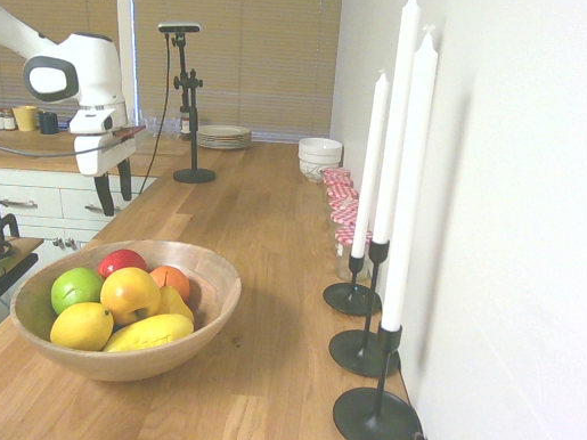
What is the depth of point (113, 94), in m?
0.849
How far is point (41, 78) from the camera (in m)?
0.814
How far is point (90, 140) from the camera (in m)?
0.810
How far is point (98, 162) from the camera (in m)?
0.821
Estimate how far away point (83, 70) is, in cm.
81.8
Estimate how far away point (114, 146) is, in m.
0.892
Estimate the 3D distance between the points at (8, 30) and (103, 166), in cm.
34.9
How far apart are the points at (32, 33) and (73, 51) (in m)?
0.171
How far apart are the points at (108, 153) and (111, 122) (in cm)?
6.3
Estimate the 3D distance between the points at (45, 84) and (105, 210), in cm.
26.0
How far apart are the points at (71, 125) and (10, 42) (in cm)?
26.4
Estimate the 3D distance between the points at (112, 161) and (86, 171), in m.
0.070
